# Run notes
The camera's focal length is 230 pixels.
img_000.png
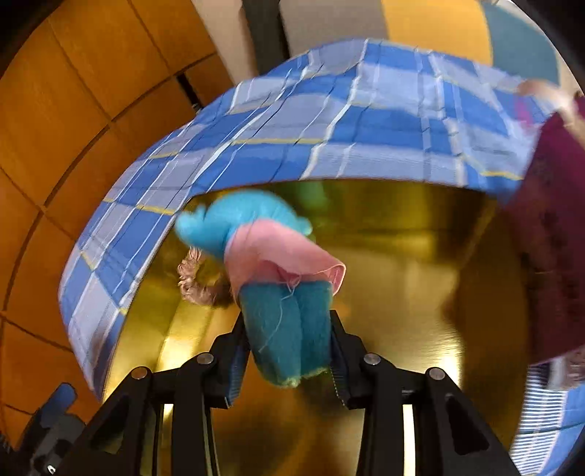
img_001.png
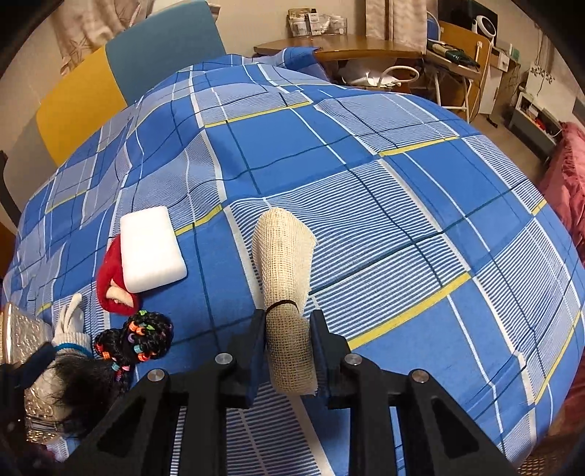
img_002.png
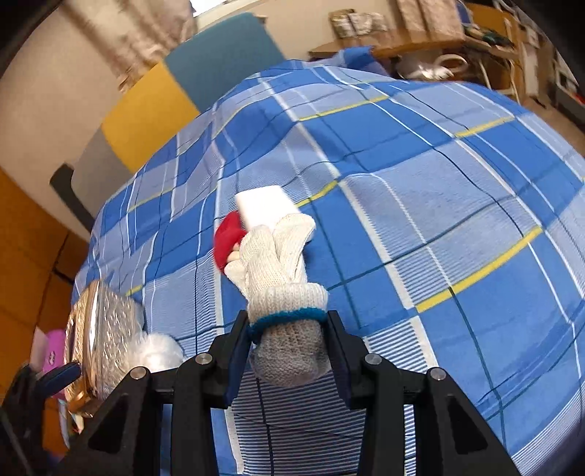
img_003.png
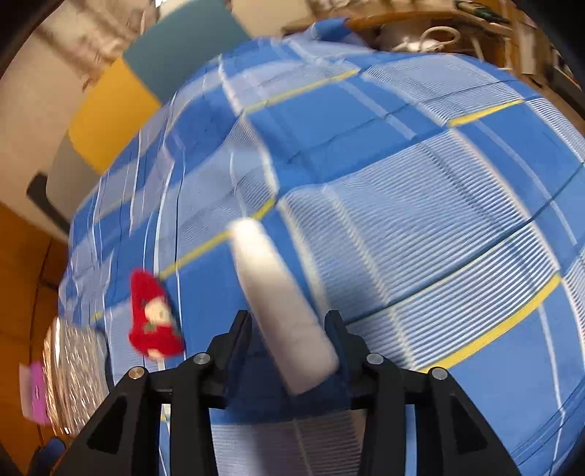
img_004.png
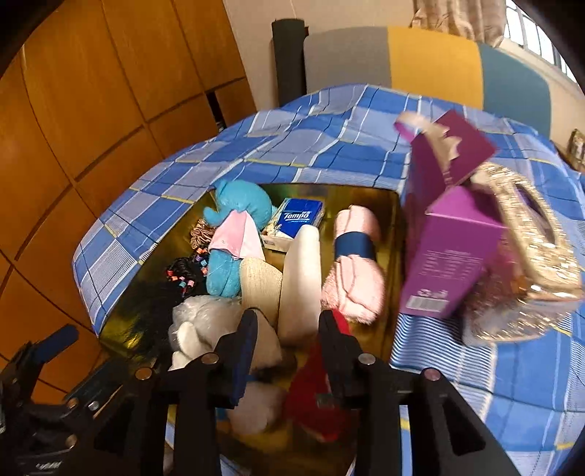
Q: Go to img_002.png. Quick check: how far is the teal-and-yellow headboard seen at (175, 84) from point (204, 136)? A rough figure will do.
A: 35 cm.
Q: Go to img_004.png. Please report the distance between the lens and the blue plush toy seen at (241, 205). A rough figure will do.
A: 26 cm.
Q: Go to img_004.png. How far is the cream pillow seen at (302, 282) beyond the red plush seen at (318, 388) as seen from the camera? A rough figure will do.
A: 4 cm.
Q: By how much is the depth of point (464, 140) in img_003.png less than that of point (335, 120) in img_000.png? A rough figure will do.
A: 16 cm.
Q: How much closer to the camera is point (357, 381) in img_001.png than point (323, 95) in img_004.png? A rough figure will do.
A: 56 cm.
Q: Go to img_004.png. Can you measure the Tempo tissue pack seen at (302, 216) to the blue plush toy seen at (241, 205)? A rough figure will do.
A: 7 cm.
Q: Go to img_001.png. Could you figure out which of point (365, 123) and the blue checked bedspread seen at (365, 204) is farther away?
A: Point (365, 123).
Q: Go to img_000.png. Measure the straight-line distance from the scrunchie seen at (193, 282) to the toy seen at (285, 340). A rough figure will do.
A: 13 cm.
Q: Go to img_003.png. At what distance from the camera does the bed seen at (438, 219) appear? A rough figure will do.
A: 13 cm.
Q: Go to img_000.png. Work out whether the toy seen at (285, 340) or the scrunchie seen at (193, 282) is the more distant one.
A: The scrunchie.
